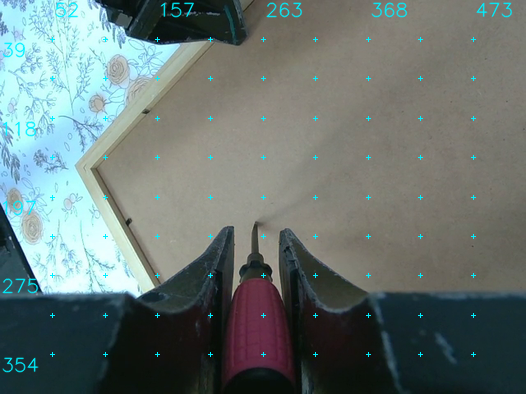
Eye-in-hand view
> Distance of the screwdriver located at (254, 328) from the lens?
3.6 inches
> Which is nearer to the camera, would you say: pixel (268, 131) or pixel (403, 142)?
pixel (403, 142)
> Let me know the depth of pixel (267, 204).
9.3 inches
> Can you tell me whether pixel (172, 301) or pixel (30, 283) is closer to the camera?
pixel (172, 301)
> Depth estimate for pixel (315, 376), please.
2.7 inches
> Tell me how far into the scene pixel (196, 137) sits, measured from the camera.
10.1 inches
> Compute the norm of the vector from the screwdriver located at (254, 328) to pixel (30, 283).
14.6 inches
